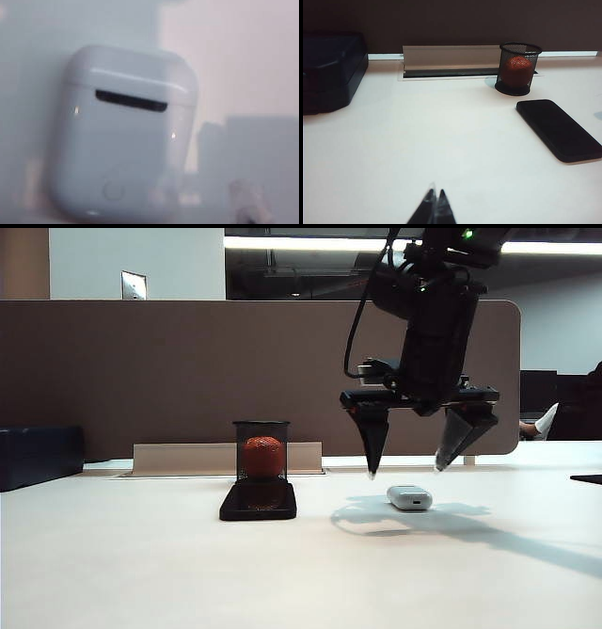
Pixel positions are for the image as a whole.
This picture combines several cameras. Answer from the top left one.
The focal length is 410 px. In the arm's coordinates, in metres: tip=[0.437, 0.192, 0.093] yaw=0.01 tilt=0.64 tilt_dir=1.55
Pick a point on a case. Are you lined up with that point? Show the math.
Case: pixel (123, 135)
Going straight down, the gripper lands at: (78, 194)
Offset right in the image ~ 0.013 m
Offset up in the image ~ 0.018 m
Image right, in the arm's axes = (cos(yaw), sin(yaw)) = (cos(0.01), sin(0.01)) = (1.000, 0.010)
Image up, in the arm's axes = (-sin(yaw), cos(yaw)) = (-0.010, 1.000)
Move = offset right * image right + offset up * image up = 0.013 * (1.000, 0.010) + 0.018 * (-0.010, 1.000) = (0.013, 0.018) m
Target = tip + move = (0.437, 0.192) + (0.013, 0.018) = (0.450, 0.210) m
Distance to move = sqrt(0.013**2 + 0.018**2) = 0.022 m
Lined up (within 0.02 m)? 0.022 >= 0.02, so no
